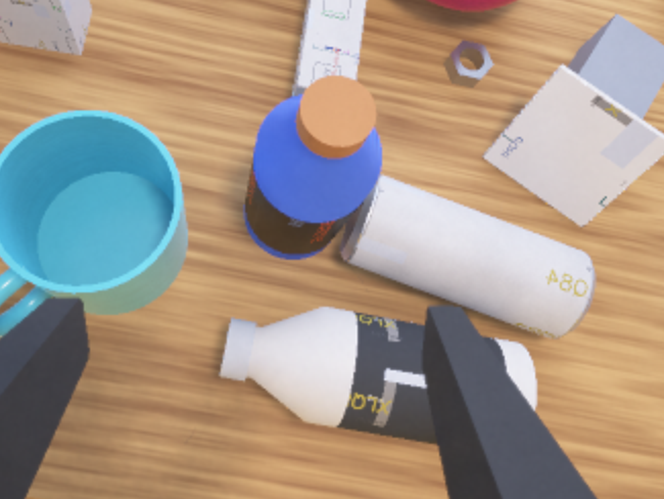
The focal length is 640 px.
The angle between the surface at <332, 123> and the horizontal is 0°.
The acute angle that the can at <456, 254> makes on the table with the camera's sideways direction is 19°.
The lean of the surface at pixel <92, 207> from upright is 90°.
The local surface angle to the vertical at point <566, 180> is 33°.
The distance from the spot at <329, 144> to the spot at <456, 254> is 13cm.
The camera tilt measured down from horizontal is 74°.
